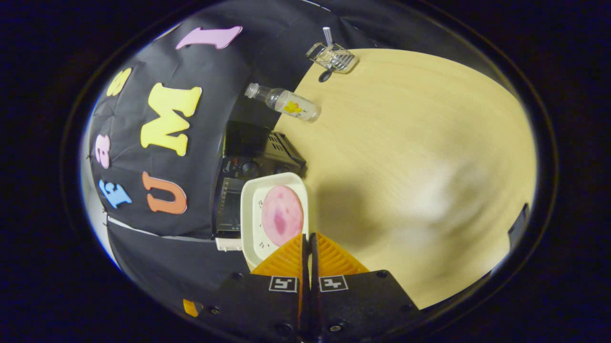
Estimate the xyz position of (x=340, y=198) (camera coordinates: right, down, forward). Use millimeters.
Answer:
(65, 50, 280)

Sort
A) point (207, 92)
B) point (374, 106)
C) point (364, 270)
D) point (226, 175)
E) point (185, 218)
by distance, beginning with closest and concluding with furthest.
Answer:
point (364, 270)
point (374, 106)
point (226, 175)
point (207, 92)
point (185, 218)

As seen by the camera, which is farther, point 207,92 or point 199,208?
point 199,208

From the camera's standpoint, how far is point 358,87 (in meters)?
0.267

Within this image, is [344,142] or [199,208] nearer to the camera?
[344,142]

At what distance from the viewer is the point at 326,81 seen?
35.5cm

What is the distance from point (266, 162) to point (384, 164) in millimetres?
220

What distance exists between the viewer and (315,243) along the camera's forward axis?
11.7 cm

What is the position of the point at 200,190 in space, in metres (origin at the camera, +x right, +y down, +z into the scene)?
(-0.587, 0.096, 0.698)

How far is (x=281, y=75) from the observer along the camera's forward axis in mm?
491

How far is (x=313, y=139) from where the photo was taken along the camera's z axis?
37.0 centimetres

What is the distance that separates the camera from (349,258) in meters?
0.093

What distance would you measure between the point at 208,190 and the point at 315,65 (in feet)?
2.776

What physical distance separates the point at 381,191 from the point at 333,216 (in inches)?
4.47

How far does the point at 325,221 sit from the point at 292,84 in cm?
60.7

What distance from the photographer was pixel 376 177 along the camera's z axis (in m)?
0.226

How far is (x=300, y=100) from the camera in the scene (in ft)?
1.044

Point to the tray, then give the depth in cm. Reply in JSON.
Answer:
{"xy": [253, 224], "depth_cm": 22.1}
